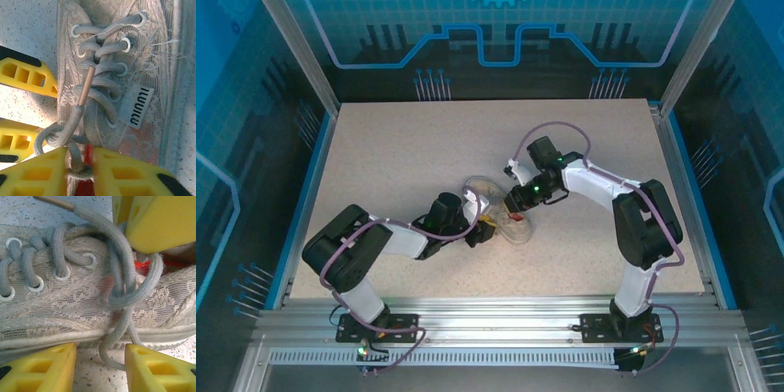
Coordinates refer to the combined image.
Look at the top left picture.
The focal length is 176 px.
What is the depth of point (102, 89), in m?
0.096
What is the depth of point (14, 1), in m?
0.234
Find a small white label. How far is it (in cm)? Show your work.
Position in the image: (137, 107)
Endpoints: (127, 124), (142, 85)
Apparent size = √((142 − 127)² + (124 − 85)²) = 42 px
Physical size ≈ 2.4 cm
Depth = focal length × physical size ÷ apparent size = 176 × 2.4 ÷ 42 = 10.1 cm
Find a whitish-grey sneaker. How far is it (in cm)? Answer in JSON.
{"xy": [149, 49], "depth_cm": 10.0}
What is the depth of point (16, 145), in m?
0.136
